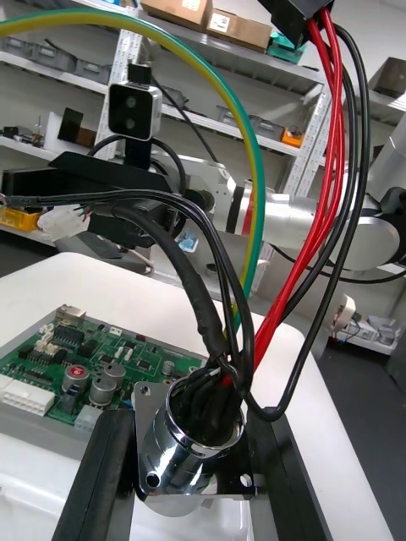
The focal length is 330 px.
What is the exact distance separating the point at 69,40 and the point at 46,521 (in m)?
2.918

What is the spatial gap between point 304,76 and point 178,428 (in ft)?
8.186

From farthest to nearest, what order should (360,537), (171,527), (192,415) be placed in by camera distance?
(360,537) → (171,527) → (192,415)

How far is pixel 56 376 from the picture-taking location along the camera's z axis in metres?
0.263

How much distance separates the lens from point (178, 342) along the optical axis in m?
0.673

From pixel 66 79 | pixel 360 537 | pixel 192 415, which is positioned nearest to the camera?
pixel 192 415

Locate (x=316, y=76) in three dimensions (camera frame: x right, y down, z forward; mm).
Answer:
(749, -1242, 2113)

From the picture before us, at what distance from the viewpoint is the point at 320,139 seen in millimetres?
2376

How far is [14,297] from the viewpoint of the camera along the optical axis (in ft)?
2.094

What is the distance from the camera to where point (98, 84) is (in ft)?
7.486

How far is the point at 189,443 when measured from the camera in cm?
8.5

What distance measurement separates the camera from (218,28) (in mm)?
2017

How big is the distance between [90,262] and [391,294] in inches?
114.84

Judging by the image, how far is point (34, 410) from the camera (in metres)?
0.221

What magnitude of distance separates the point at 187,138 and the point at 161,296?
2.186 meters

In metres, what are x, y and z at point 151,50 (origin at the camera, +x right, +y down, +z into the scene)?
(-0.360, -1.635, 2.449)

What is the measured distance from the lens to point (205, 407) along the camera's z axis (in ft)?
0.287

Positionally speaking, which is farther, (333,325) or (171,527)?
(333,325)

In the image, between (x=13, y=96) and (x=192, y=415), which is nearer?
(x=192, y=415)

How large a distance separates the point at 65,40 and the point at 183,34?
0.919m

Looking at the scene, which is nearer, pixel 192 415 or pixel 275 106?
pixel 192 415

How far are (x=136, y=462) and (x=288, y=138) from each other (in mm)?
2636

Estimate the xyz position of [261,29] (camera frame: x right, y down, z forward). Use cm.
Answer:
(37.7, -147.2, 200.7)
